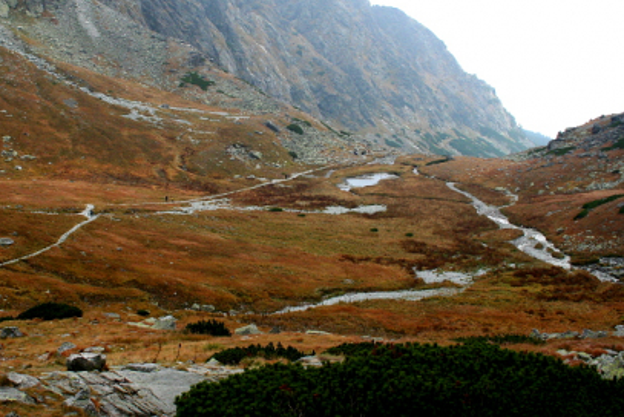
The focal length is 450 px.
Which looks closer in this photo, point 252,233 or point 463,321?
point 463,321

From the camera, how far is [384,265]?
65916 millimetres

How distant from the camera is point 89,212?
220 feet

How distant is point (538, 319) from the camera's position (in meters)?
43.1

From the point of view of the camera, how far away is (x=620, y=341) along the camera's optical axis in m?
29.0

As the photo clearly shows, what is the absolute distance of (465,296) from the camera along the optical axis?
52415 millimetres

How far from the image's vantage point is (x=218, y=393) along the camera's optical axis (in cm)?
1287

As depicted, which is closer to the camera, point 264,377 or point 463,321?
point 264,377

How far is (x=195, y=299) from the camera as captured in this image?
43985 millimetres

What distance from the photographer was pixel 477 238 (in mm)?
81765

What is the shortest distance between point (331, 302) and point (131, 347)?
29.3 meters

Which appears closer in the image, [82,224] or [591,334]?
[591,334]

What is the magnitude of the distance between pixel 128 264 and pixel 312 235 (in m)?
36.1

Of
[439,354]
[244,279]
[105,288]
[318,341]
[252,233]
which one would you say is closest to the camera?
[439,354]

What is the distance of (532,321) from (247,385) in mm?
36354

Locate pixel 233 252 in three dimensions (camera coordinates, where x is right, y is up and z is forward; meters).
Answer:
(-11.28, -6.27, 62.25)

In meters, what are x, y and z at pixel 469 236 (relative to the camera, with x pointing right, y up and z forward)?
(27.35, -5.13, 83.44)

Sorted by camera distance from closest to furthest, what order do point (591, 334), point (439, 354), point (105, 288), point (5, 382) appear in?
point (5, 382), point (439, 354), point (591, 334), point (105, 288)

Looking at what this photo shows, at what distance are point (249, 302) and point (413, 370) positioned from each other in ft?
109

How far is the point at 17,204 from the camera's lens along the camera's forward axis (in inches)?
2424

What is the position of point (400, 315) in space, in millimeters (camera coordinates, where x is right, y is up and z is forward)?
(8248, -10280, 44318)

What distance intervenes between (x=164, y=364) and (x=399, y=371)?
1044cm

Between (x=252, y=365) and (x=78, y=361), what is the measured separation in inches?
280
